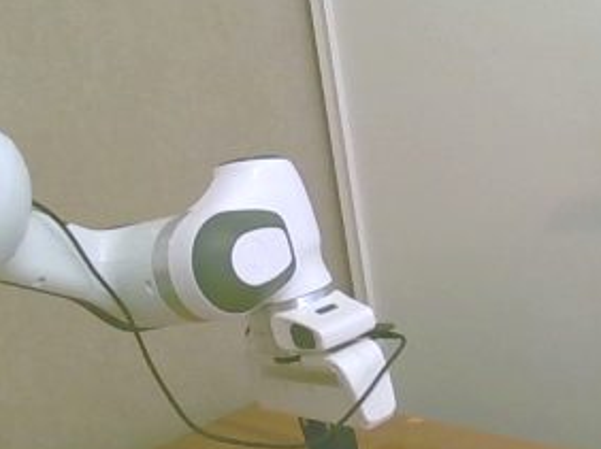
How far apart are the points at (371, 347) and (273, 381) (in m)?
0.145
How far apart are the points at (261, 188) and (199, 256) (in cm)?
10.1
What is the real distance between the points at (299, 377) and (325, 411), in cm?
4.5
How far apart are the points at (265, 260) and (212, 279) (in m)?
0.052
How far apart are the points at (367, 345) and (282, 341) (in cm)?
7.9
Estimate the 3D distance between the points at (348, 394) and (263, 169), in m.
0.213
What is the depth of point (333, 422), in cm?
80.1
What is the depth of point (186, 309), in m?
0.698
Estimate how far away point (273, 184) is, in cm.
74.7
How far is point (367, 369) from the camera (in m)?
0.744
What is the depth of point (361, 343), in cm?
75.3
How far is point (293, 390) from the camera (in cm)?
82.4
